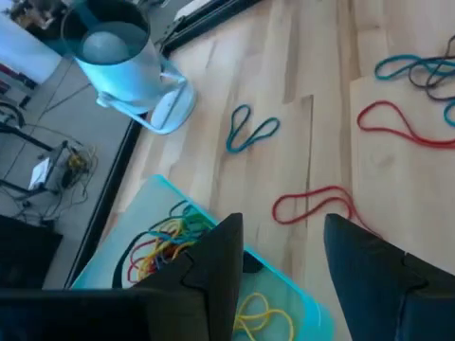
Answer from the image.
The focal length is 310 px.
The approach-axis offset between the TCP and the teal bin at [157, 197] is 9.4 in.
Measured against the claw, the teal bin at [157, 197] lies left.
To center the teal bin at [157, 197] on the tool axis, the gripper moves 5.1 in to the left and 3.8 in down.
